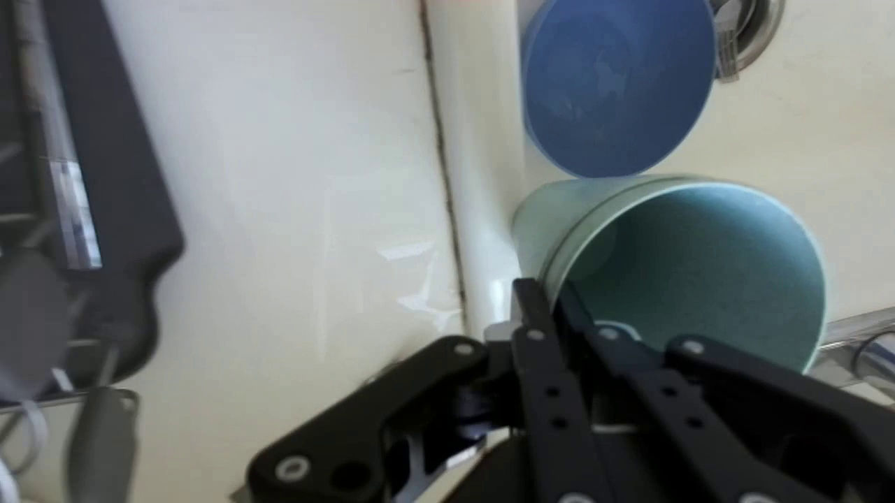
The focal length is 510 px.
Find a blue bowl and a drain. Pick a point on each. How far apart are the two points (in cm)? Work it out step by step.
Blue bowl: at (617, 53), depth ≈ 46.3 cm
Drain: at (753, 35), depth ≈ 49.9 cm
Difference in the image plane ≈ 14.7 cm
Depth difference = 49.9 - 46.3 = 3.6 cm
Total distance = √(difference in the image plane² + depth difference²) = √(14.7² + 3.6²) = 15.1 cm
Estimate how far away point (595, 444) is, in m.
0.083
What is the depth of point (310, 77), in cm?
25.0
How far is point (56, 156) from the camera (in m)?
0.223
